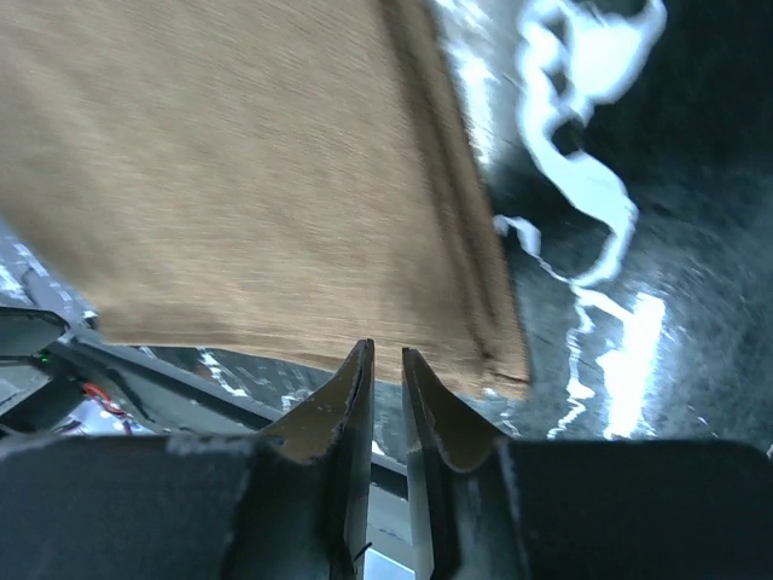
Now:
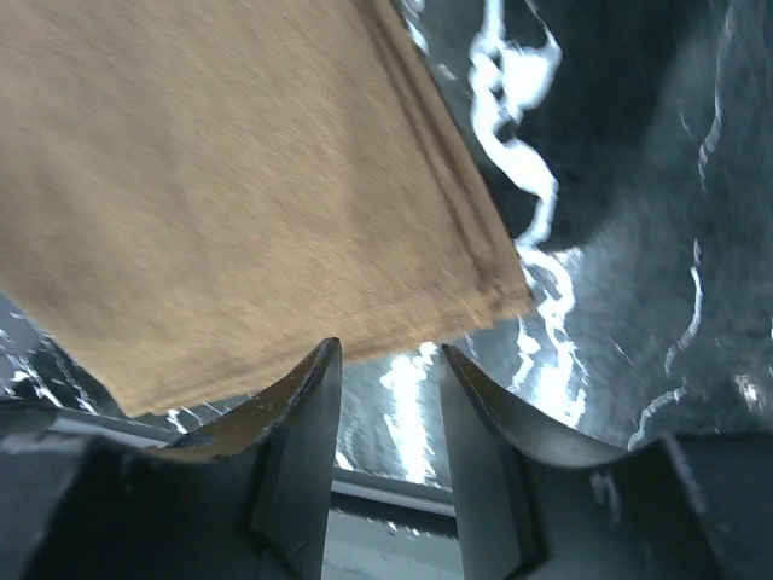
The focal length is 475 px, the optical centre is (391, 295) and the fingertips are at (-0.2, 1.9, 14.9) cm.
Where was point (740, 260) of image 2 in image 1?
out of view
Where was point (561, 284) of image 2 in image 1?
[627, 335]
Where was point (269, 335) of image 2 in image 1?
[255, 318]
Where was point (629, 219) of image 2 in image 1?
[745, 272]
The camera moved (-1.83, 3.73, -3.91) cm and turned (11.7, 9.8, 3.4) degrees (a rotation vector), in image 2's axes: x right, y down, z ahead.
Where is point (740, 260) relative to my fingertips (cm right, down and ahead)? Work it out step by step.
Same point in image 1: out of view, so can't triangulate
Depth by eye ≈ 14.6 cm
Right of the camera ≈ 10.9 cm
Down from the camera ≈ -1.1 cm
Offset = (right, down, depth) − fingertips = (10.9, -1.1, 14.6) − (-0.2, 1.9, 14.9) = (11.1, -3.0, -0.3) cm
Would closing now pinch that exact spot? no
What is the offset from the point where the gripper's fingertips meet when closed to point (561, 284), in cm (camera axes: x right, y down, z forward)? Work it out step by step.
Same point in image 1: (627, 335)
Lens distortion: small
Without the rotation = (627, 335) rotated by (-11.7, -9.8, -3.4) degrees = (543, 418)
Shift in y = 418 − 284 = 134 px
Pixels from centre = 418 − 295 = 123 px
Depth = (focal length × move down − pixels from centre × move ahead) ÷ shift = (475 × 3.73 − 123 × (-3.91)) ÷ 134 = (1771.75 − (-480.93)) ÷ 134 = 2252.68 ÷ 134 = 16.8 cm
Right of the camera = (x − centre x) × depth ÷ focal length = (561 − 391) × 16.8 ÷ 475 = 6.0 cm
Down from the camera = (y − centre y) × depth ÷ focal length = (284 − 295) × 16.8 ÷ 475 = -0.4 cm
Offset = (right, down, depth) − fingertips = (6.0, -0.4, 16.8) − (-0.2, 1.9, 14.9) = (6.2, -2.3, 1.9) cm
Would closing now pinch that exact spot? no
